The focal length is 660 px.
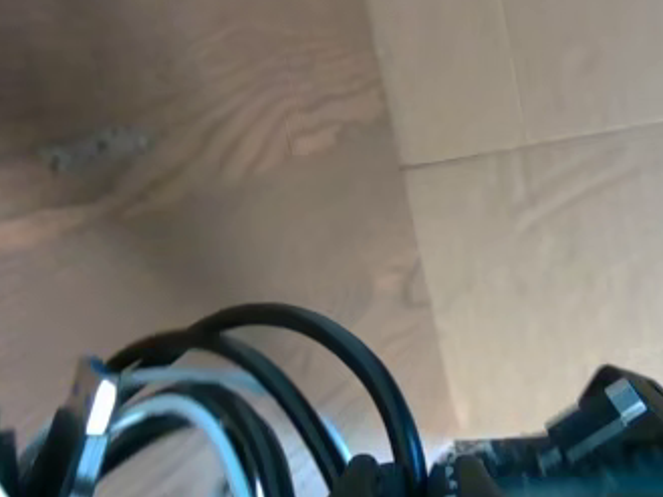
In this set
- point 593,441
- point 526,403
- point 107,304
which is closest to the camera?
point 593,441

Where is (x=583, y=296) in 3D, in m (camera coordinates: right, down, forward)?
(0.331, 0.063, 0.824)

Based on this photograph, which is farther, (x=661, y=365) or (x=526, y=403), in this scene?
(x=526, y=403)

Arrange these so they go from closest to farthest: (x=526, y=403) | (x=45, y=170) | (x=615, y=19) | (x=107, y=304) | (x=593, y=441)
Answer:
(x=593, y=441), (x=45, y=170), (x=107, y=304), (x=615, y=19), (x=526, y=403)

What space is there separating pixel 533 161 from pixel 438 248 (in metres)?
0.18

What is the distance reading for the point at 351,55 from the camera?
0.77m

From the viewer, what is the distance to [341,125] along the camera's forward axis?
726 millimetres

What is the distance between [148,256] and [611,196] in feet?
1.89

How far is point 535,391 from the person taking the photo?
0.89m

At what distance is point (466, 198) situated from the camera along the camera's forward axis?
0.86 meters

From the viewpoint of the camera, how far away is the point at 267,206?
0.57 m

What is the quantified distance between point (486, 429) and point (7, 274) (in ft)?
2.45

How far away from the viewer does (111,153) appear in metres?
0.42

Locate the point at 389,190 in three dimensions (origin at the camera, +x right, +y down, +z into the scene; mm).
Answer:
(77, -74, 834)

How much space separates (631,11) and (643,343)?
0.41m

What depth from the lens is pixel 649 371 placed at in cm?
81.0

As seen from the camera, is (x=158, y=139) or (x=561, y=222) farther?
(x=561, y=222)

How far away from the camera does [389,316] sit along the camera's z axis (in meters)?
0.78

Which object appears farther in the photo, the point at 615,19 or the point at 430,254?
the point at 430,254

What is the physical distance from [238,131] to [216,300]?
0.14 meters

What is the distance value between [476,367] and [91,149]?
657mm

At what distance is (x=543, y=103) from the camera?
0.78 m

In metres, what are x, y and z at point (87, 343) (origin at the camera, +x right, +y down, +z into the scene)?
(-0.135, 0.054, 0.387)
